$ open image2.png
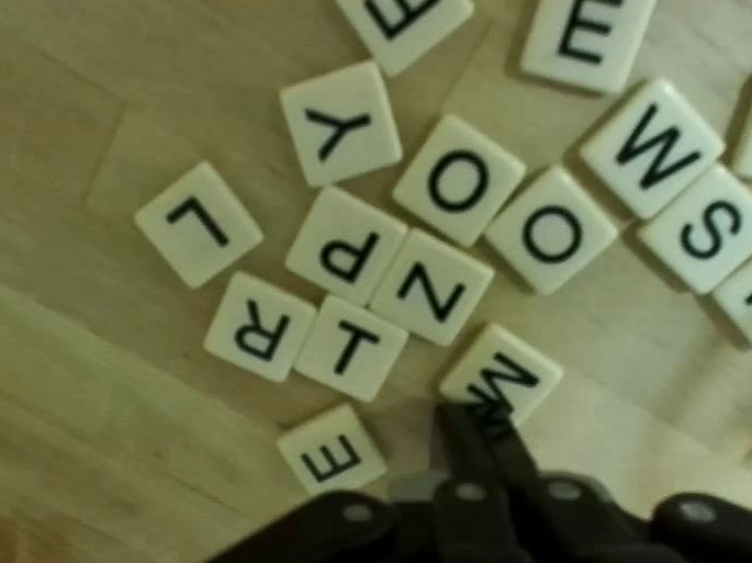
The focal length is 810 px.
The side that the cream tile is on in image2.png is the right.
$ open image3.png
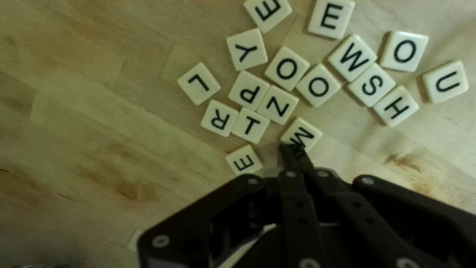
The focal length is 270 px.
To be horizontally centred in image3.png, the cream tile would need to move left.
